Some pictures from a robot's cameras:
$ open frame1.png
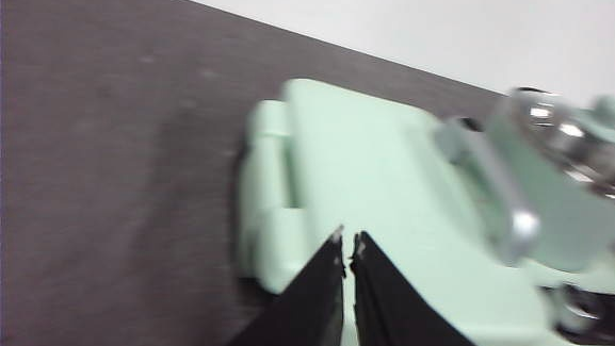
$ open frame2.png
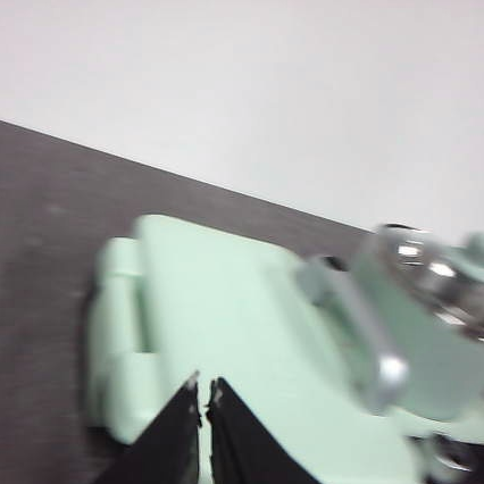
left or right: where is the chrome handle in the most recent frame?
right
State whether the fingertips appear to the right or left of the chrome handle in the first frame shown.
left
